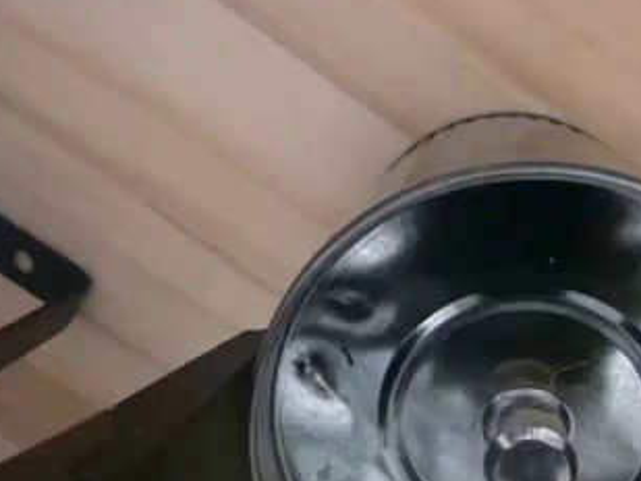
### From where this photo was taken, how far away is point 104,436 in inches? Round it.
Its depth is about 3 in.

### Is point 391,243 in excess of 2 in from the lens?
yes

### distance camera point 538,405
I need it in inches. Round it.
That's 3 in.

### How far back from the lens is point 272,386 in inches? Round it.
About 4 in.

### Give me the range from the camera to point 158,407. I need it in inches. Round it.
3 in or so.

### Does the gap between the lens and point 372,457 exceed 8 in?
no

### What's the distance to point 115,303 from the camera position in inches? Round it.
The depth is 8 in.

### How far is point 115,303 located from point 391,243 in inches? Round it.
I'd say 5 in.

